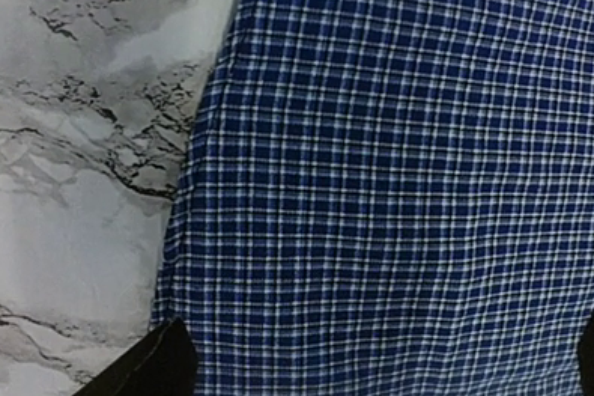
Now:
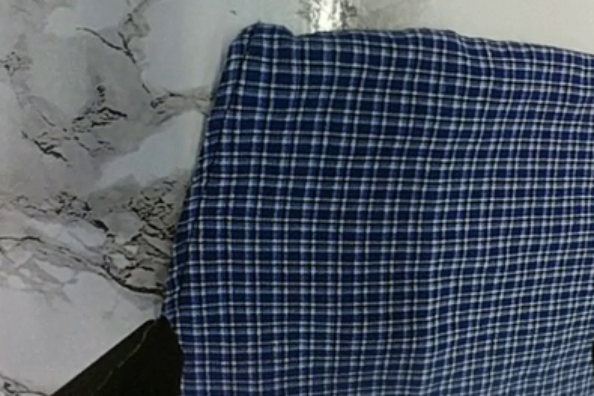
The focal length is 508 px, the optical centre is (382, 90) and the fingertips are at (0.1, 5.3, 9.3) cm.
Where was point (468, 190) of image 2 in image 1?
[512, 97]
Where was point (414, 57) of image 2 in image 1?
out of view
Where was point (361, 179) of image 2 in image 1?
[402, 73]
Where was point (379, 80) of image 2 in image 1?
out of view
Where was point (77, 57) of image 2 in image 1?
out of view
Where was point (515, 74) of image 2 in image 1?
out of view
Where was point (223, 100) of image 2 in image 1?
out of view
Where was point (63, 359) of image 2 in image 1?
[54, 276]
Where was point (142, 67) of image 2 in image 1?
out of view
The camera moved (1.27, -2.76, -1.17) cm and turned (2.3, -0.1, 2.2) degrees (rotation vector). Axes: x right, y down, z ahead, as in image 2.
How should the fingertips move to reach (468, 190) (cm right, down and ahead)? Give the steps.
Match in image 1: (512, 97)
Lens distortion: small
Corrected for the turn = (512, 97) rotated by (-2.3, 0.1, -2.2) degrees = (514, 112)
Parallax in y = 112 - 190 = -78 px
Pixels from centre = 112 - 90 = 22 px
Depth = (focal length × move down - pixels from centre × move ahead) / parallax = (508 × (-2.76) - 22 × (-1.17)) / (-78) = (-1402.08 - (-25.74)) / (-78) = -1376.34 / (-78) = 17.6 cm
Right of the camera = (x - centre x) × depth / focal length = (468 - 382) × 17.6 / 508 = 3.0 cm
Down from the camera = (y - centre y) × depth / focal length = (190 - 90) × 17.6 / 508 = 3.5 cm
Offset = (right, down, depth) - fingertips = (3.0, 3.5, 17.6) - (0.1, 5.3, 9.3) = (2.9, -1.8, 8.3) cm
Would closing now pinch that exact spot? no
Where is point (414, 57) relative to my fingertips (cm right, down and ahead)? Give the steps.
Match in image 1: out of view, so can't triangulate
Estimated depth ≈ 16.0 cm
Right of the camera = (x - centre x) × depth / focal length = (414 - 382) × 16.0 / 508 = 1.0 cm
Down from the camera = (y - centre y) × depth / focal length = (57 - 90) × 16.0 / 508 = -1.0 cm
Offset = (right, down, depth) - fingertips = (1.0, -1.0, 16.0) - (0.1, 5.3, 9.3) = (0.9, -6.3, 6.7) cm
Would closing now pinch that exact spot? no
